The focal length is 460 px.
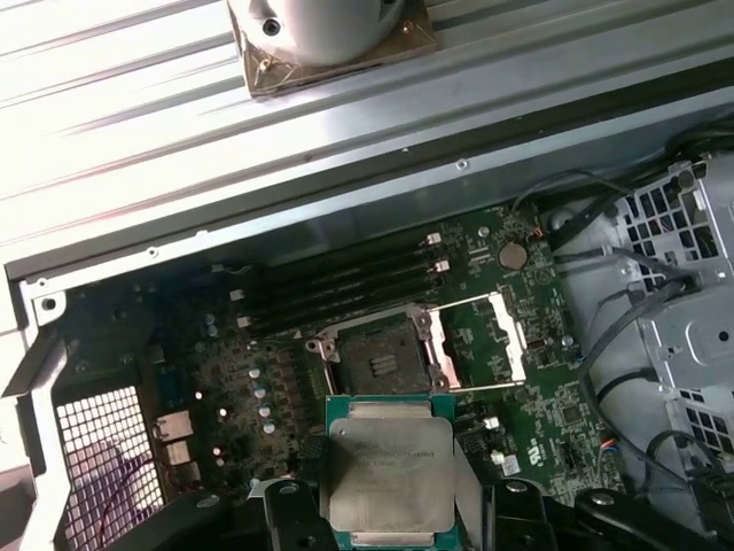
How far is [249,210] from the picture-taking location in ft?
0.636

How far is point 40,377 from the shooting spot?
0.208 m

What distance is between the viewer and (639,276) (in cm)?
34.0

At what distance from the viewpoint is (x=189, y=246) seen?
0.195m

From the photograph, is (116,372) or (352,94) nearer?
(116,372)

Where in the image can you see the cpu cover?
(510, 334)

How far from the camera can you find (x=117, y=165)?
1.238 feet

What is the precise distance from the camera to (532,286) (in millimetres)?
337

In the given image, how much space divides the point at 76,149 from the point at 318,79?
8.36 inches

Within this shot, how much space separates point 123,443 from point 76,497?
49 millimetres

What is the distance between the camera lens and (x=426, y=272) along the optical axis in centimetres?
33.4

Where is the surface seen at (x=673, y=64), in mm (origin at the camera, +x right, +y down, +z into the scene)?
(247, -172, 359)

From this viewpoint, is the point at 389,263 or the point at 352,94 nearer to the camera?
the point at 389,263

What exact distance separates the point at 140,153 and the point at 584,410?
1.327 ft

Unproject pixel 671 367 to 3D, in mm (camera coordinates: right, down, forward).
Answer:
(171, 48, 250)

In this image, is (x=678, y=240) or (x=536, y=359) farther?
(x=536, y=359)

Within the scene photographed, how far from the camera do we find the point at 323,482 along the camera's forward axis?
14.0cm

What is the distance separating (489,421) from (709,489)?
0.422 feet
